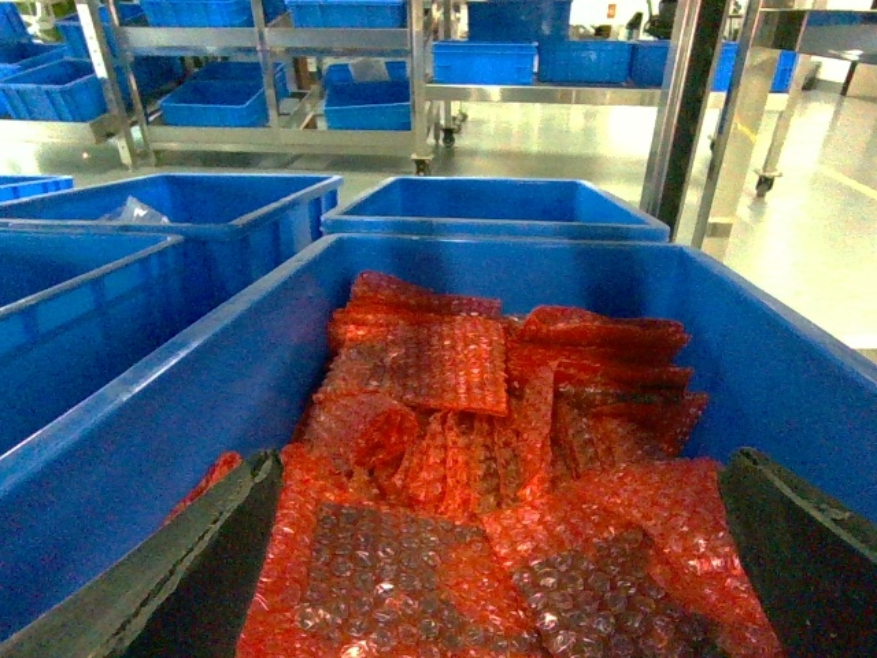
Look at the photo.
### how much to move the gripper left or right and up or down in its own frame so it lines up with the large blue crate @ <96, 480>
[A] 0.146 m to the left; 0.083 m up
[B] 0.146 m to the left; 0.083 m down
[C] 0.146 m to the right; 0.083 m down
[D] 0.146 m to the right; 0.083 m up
[B] 0.146 m to the left; 0.083 m down

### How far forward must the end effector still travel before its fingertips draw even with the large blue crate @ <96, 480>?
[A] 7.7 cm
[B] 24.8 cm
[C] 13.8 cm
[A] 7.7 cm

